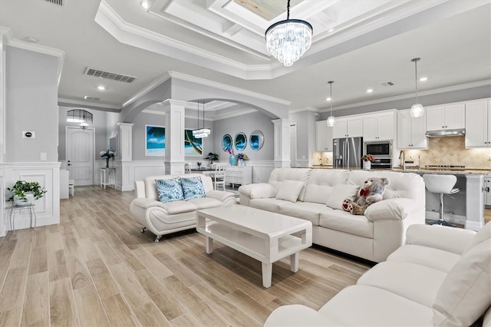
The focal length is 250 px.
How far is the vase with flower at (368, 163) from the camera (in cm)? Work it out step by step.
Edge pixels: (368, 154), (368, 170)
True size ≈ 31.4 cm
Apparent size = 170 − 154 = 16 px
Depth = focal length × true size / apparent size = 250 × 31.4 / 16 = 490.6 cm
